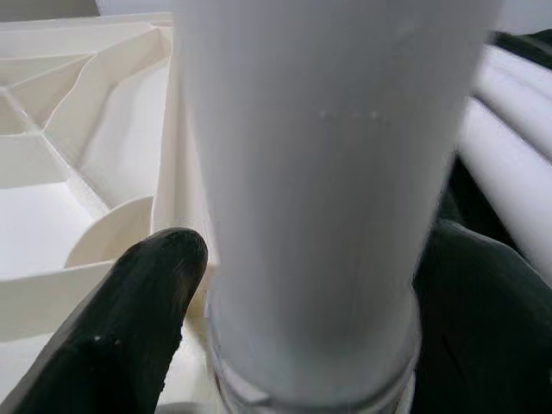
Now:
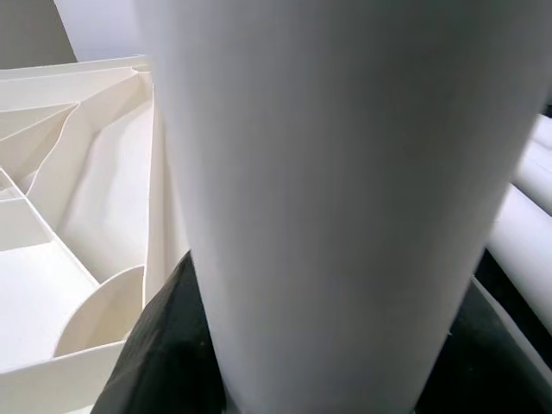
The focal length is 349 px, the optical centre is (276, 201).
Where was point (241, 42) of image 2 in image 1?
out of view
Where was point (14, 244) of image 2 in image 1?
[31, 178]
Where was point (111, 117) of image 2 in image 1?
[127, 70]
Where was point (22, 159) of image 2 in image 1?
[40, 103]
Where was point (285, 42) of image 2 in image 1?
out of view
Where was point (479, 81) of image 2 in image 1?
out of view
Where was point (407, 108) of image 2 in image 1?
out of view
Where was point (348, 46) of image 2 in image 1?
out of view
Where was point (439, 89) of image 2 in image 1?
out of view
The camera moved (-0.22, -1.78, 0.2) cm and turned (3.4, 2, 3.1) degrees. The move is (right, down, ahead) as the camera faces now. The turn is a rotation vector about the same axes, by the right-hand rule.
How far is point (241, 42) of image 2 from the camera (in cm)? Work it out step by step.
Same point in image 1: out of view, so can't triangulate
Estimated depth: about 4.2 cm
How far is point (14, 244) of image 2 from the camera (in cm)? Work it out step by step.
Same point in image 1: (31, 178)
Lens distortion: small
Corrected for the turn = (31, 178) rotated by (-3.4, -2, -3.1) degrees = (12, 212)
Disparity in y = 212 - 244 = -32 px
Pixels from centre = 212 - 201 = 11 px
Depth = (focal length * move down - pixels from centre * move ahead) / disparity = (349 * (-1.78) - 11 * 0.2) / (-32) = (-621.22 - 2.2) / (-32) = -623.42 / (-32) = 19.5 cm
